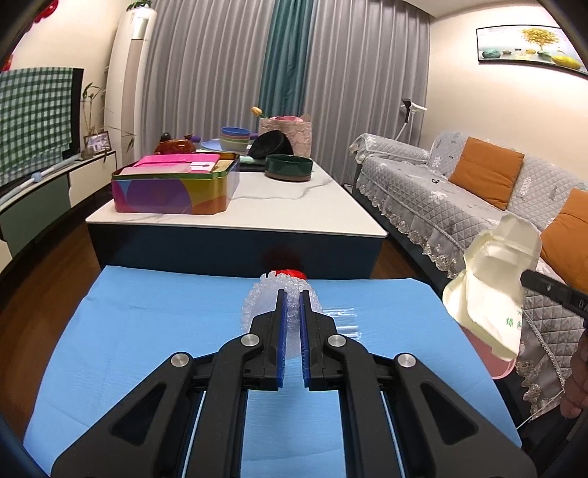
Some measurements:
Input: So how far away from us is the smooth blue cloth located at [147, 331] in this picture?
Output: 0.255 meters.
